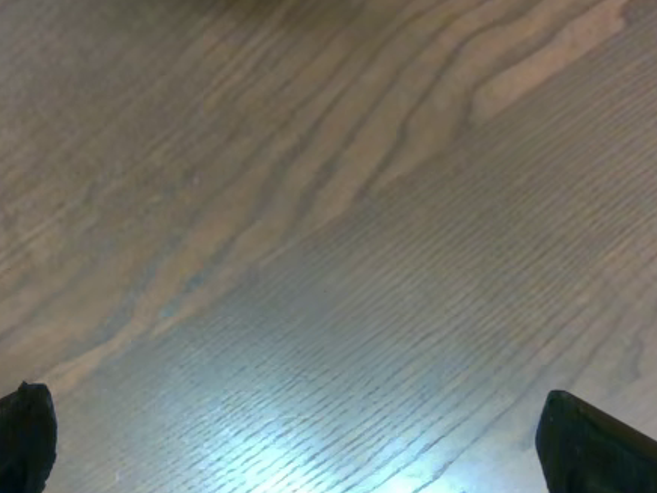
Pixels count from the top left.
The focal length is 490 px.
From the lens, the surface at (595, 172) is about 290 mm away.
Measured from the camera, the surface at (308, 100) is 273 mm away.
From the surface at (632, 143) to the surface at (595, 172) it is 26 mm.
In this image, the depth of the surface at (112, 288) is roughly 271 mm.
As the crow flies, the surface at (308, 100) to the surface at (611, 104) is 172 mm.
The camera depth at the surface at (611, 104) is 287 mm.
In camera coordinates, the surface at (479, 347) has a depth of 292 mm.
